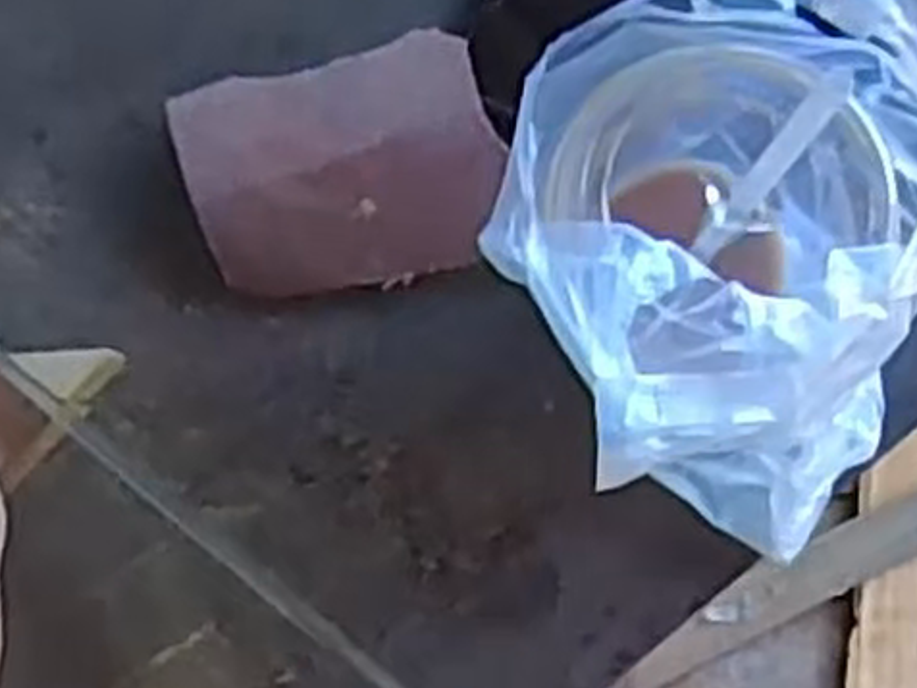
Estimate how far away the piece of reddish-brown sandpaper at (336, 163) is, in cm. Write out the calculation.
Edges: (193, 212), (498, 135)
Actual size ≈ 10.0 cm
Size in the image = √((498 − 193)² + (212 − 135)²) = 315 px
Focal length ≈ 1490 px
Distance from the camera = focal length × actual size ÷ size in the image = 1490 × 10.0 ÷ 315 = 47.3 cm
